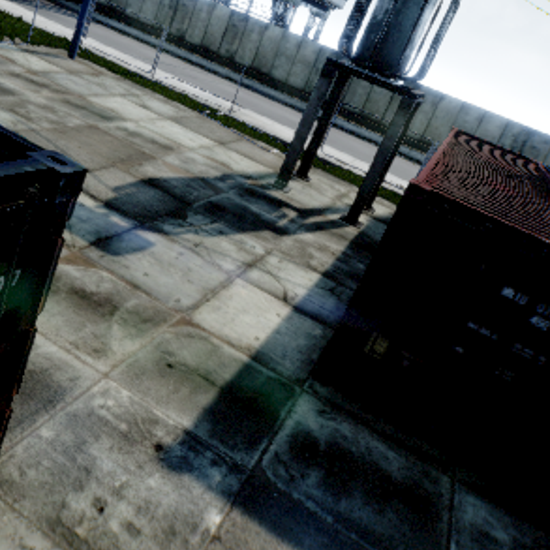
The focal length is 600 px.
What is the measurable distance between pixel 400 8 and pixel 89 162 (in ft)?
26.6

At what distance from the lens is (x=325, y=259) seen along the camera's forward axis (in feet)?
42.2

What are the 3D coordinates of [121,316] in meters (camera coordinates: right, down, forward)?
(-2.06, 0.52, 7.89)

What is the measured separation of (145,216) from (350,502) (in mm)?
6393

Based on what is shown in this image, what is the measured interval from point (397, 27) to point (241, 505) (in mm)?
11877

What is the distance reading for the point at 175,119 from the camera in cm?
1894

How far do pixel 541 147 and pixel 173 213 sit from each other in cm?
2669

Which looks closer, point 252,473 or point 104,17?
point 252,473

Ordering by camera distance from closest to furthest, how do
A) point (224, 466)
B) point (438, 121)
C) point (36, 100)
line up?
1. point (224, 466)
2. point (36, 100)
3. point (438, 121)

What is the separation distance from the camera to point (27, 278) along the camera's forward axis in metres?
3.68

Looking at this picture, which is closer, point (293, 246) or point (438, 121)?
point (293, 246)

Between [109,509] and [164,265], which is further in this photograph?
[164,265]

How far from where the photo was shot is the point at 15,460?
17.4 feet

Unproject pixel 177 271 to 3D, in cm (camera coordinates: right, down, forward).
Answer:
(-161, -10, 966)

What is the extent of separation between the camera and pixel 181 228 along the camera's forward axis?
11265 mm

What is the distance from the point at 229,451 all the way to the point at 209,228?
6.00 m

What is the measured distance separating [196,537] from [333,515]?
1597 mm

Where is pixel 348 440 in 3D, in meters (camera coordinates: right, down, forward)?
(0.84, 1.94, 7.66)

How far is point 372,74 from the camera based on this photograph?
14418mm

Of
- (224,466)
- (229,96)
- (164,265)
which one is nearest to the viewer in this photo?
(224,466)

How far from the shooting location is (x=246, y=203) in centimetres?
1412

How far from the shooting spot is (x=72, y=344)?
6.97 m

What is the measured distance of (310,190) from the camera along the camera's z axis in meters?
17.5
